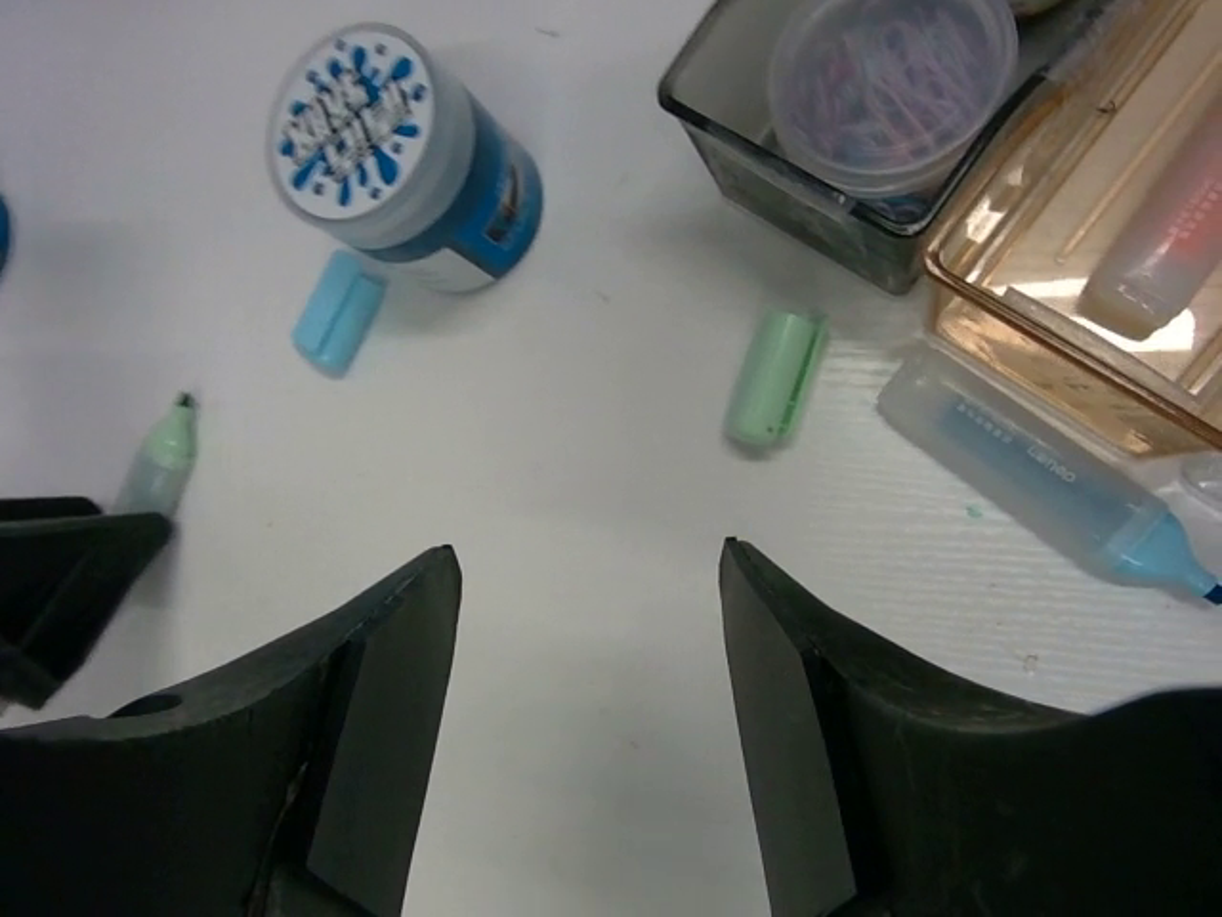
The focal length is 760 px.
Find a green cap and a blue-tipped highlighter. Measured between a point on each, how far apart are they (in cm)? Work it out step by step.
Green cap: at (779, 377), depth ≈ 22.4 cm
Blue-tipped highlighter: at (1041, 476), depth ≈ 20.5 cm
Difference across the image ≈ 7.4 cm
Depth difference = 22.4 - 20.5 = 1.9 cm
Distance = √(difference across the image² + depth difference²) = √(7.4² + 1.9²) = 7.6 cm
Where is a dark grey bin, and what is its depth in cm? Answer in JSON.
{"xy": [764, 161], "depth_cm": 18.2}
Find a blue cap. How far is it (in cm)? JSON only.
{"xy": [337, 314], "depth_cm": 28.3}
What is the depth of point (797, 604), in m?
0.108
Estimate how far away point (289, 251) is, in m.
0.314
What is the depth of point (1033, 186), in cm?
21.4
